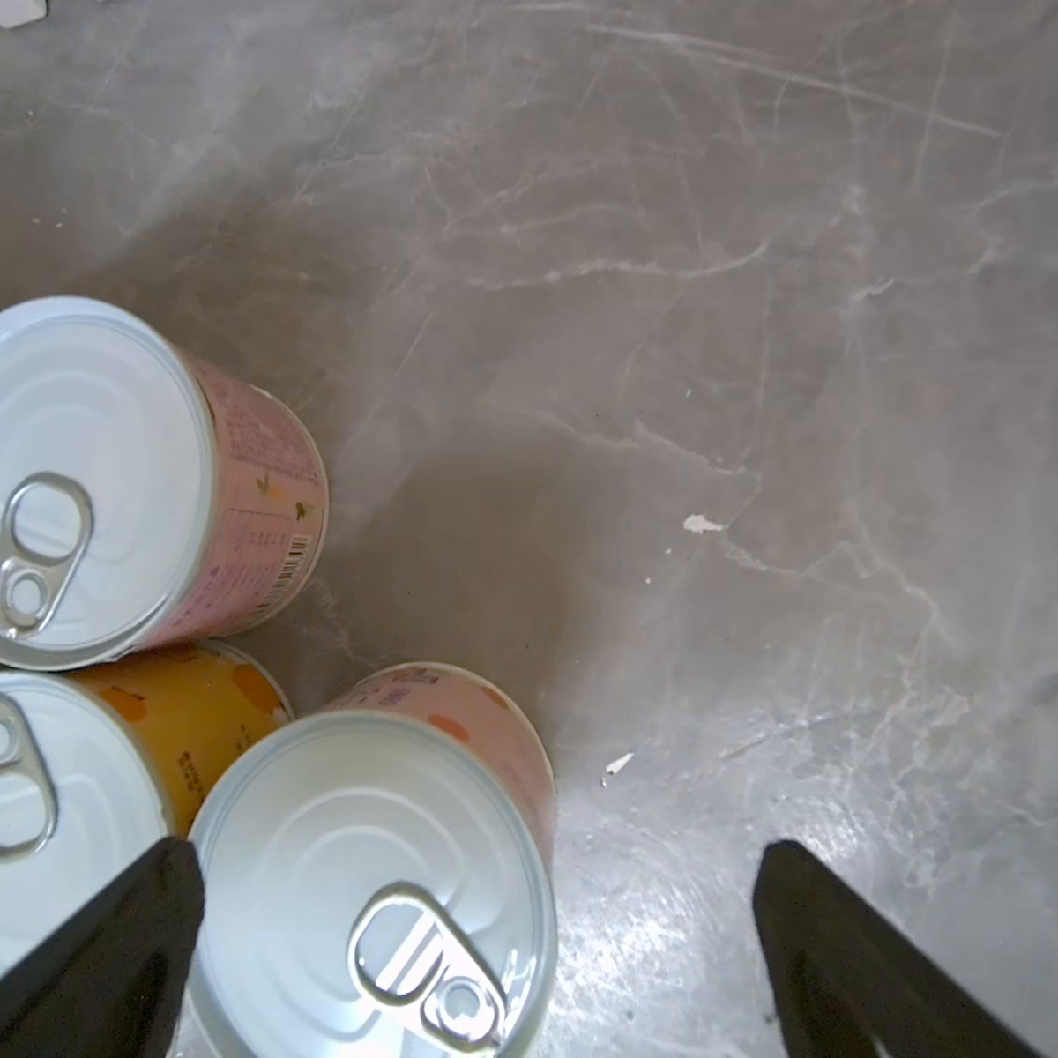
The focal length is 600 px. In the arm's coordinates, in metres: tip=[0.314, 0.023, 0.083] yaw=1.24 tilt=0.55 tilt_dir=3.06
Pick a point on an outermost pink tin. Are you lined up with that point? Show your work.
Outermost pink tin: at (372, 825)
Where the gripper would land: (485, 825)
Error right in the image ≈ -0.022 m
Error up in the image ≈ -0.001 m
Image right, in the arm's axes = (cos(yaw), sin(yaw)) = (cos(1.24), sin(1.24)) = (0.325, 0.946)
Image up, in the arm's axes = (-sin(yaw), cos(yaw)) = (-0.946, 0.325)
Move = error right × image right + error up × image up = -0.022 × (0.325, 0.946) + (-0.001) × (-0.946, 0.325) = (-0.006, -0.021) m
Target = tip + move = (0.314, 0.023) + (-0.006, -0.021) = (0.308, 0.002) m
Distance to move = √((-0.006)² + (-0.021)²) = 0.022 m
Lined up (within 0.02 m)? 0.022 ≥ 0.02, so no
